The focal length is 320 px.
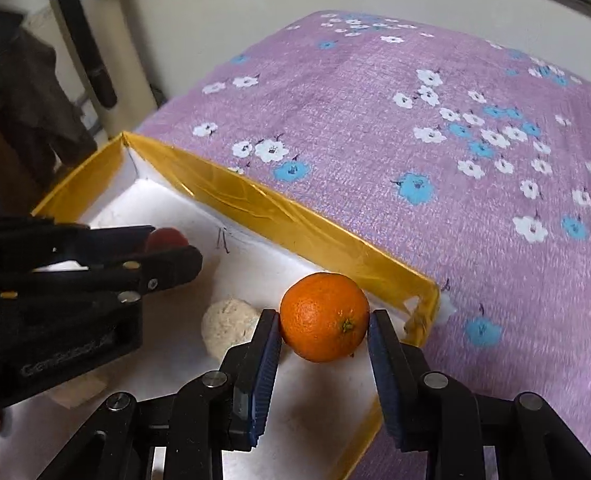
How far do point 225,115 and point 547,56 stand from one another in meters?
1.078

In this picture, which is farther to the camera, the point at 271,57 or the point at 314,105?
the point at 271,57

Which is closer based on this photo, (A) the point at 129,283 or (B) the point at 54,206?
(A) the point at 129,283

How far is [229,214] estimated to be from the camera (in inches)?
7.33

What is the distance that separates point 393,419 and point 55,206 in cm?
22.9

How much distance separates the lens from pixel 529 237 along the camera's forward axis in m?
0.168

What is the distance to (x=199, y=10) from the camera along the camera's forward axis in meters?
1.190

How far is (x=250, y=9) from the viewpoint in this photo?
3.602 ft

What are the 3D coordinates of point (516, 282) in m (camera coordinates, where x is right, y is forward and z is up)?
(0.125, 0.152, -0.025)

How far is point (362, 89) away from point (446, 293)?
0.204 meters

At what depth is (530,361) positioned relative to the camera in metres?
0.126

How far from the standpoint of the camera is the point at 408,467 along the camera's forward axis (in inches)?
4.38

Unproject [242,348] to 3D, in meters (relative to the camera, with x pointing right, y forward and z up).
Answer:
(-0.017, 0.096, -0.033)

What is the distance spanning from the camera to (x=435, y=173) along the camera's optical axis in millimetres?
208

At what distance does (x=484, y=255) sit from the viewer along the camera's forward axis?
0.545ft

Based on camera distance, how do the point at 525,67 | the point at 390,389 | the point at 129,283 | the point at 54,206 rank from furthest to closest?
the point at 525,67 → the point at 54,206 → the point at 129,283 → the point at 390,389

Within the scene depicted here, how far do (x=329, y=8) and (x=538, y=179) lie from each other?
111.6 centimetres

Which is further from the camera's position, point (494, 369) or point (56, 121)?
point (56, 121)

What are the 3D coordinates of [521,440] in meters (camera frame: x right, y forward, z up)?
(0.048, 0.047, -0.045)

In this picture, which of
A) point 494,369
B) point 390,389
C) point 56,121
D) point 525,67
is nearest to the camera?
point 390,389

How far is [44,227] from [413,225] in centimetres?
20.5

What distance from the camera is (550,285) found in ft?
0.482

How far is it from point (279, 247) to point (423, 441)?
12.9 centimetres
